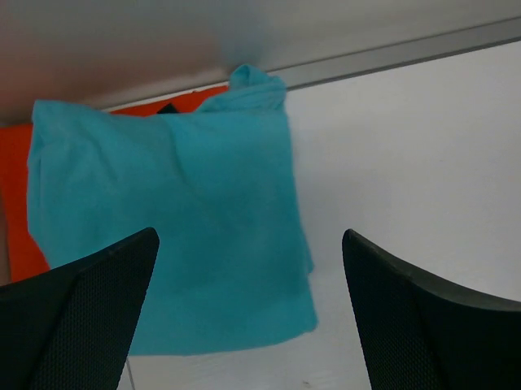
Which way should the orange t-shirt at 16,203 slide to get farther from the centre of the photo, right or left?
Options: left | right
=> left
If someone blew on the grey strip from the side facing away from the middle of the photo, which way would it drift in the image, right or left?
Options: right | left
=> left
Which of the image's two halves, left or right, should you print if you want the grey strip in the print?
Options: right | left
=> right
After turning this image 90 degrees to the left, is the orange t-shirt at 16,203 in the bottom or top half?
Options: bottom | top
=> bottom
